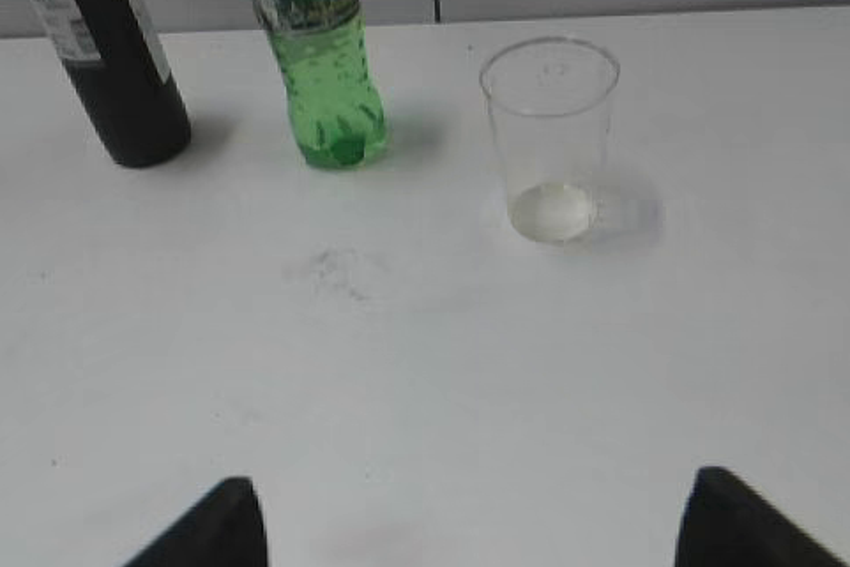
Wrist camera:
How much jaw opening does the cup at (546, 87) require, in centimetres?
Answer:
Close to 6.2 centimetres.
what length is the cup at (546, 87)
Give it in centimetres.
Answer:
I'd guess 10.8 centimetres.
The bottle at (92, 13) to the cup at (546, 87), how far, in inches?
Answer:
I get 10.4 inches.
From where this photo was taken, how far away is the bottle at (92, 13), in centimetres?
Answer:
The depth is 50.2 centimetres.
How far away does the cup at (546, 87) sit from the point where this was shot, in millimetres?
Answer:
The cup at (546, 87) sits about 488 millimetres away.
